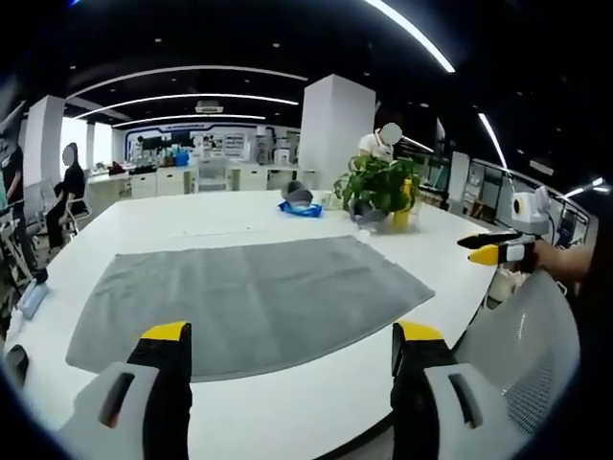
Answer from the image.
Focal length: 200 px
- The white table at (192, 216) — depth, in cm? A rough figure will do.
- 68 centimetres.
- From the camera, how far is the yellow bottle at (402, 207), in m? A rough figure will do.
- 0.71 metres.
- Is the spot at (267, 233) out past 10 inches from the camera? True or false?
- True.
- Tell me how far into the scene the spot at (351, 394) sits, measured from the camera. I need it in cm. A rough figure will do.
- 18 centimetres.
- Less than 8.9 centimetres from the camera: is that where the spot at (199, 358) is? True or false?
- False.
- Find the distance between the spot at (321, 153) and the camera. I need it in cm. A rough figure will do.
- 334 centimetres.
